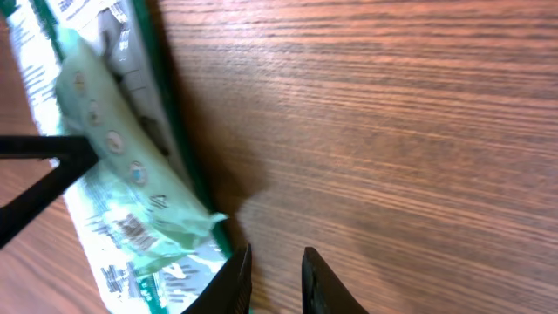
If you covered the half of the photo that does show the barcode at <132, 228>, which half would stay visible, left or right?

right

Would moving the gripper right in the camera's view bring it closer to the barcode?

no

If you cut the photo in half but wanted to keep the pale green packet at <161, 228>, which half would you throw away, right or left?

right

